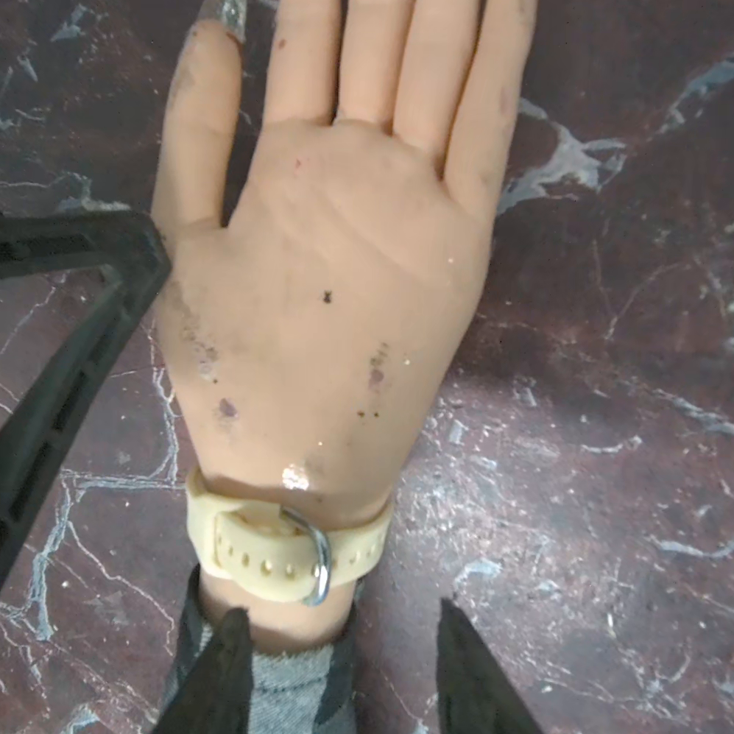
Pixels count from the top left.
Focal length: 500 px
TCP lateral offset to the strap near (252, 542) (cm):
2 to the left
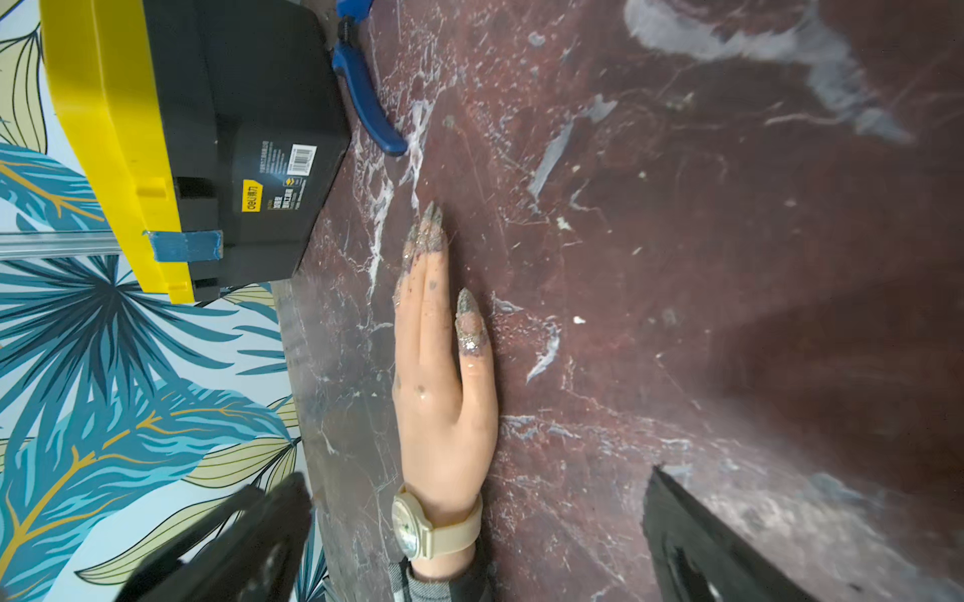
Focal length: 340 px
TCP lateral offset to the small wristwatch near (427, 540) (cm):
3 to the left
